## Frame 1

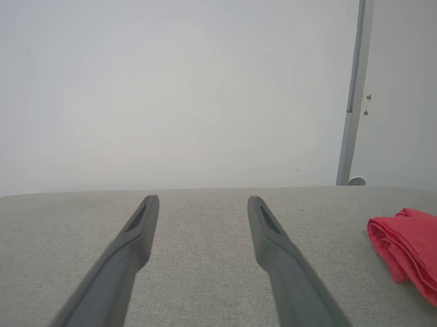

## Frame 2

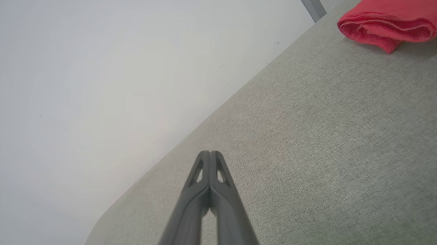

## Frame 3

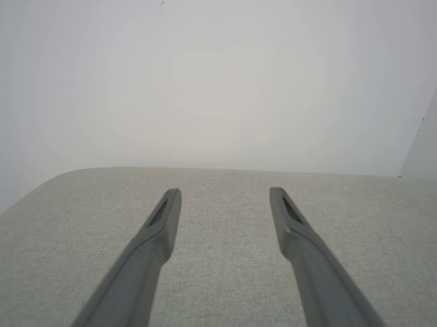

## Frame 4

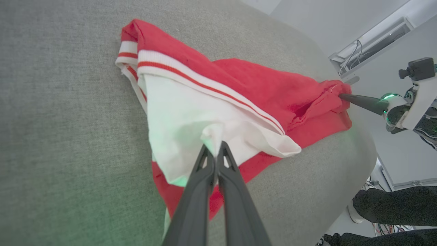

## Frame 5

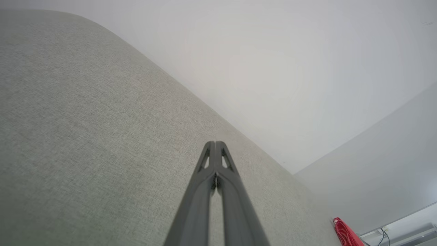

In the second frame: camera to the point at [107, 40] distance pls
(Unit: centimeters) 43.9
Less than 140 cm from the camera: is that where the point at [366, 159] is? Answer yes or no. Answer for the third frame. yes
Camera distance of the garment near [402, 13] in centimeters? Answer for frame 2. 16.7
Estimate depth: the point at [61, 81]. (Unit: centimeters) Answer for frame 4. 14.3
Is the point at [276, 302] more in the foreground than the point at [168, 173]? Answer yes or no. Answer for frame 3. yes
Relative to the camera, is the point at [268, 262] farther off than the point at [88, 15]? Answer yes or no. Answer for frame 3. no
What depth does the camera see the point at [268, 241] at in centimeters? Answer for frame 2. 17.9
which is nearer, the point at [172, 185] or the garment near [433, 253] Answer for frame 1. garment near [433, 253]
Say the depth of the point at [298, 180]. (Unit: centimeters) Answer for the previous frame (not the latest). 23.3
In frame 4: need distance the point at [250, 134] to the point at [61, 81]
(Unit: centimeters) 19.0
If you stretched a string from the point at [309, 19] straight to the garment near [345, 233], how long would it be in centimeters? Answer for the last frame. 64.8
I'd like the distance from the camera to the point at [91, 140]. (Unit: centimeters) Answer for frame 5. 18.9
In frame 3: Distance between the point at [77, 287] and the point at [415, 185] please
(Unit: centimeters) 60.5
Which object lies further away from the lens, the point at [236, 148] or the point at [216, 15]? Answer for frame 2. point at [216, 15]
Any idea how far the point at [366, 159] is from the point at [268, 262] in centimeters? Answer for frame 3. 62.9
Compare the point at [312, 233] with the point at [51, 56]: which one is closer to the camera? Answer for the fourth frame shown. point at [51, 56]
